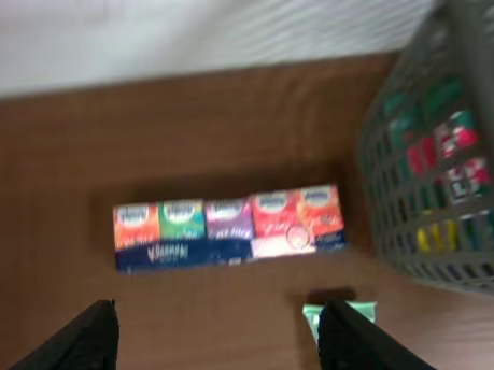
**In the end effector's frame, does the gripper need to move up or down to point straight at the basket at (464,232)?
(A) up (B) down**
(B) down

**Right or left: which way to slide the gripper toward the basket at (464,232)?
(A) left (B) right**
(B) right

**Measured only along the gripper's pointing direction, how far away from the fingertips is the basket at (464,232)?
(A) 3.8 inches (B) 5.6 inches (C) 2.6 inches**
(B) 5.6 inches

